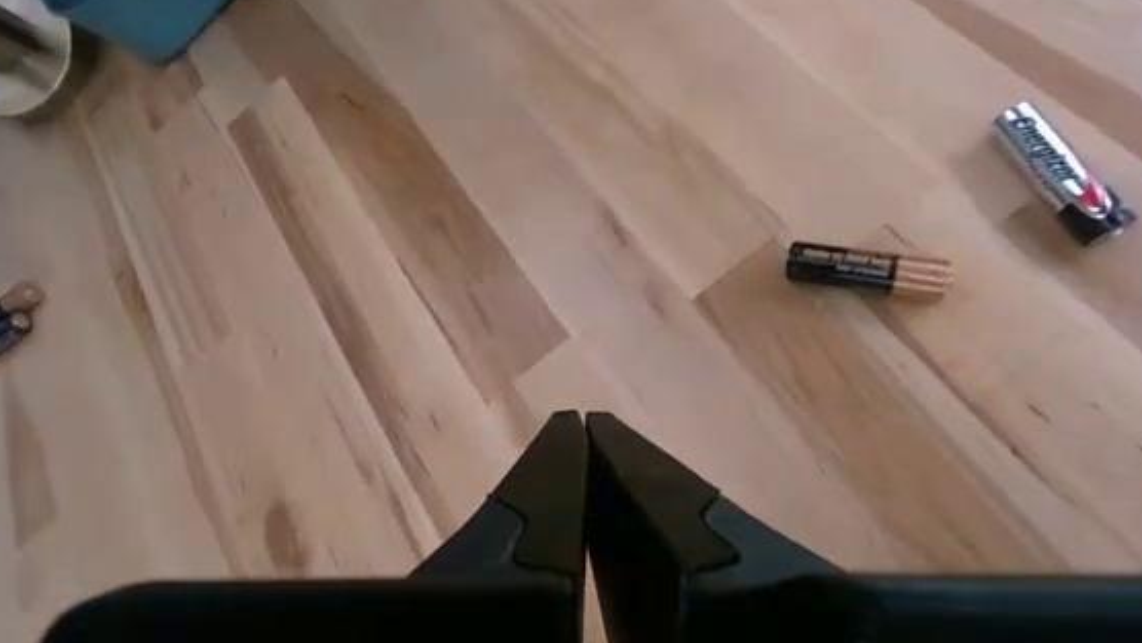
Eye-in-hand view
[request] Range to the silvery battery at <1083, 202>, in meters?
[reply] 0.199 meters.
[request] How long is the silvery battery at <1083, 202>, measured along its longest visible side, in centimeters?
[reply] 5.1 centimeters.
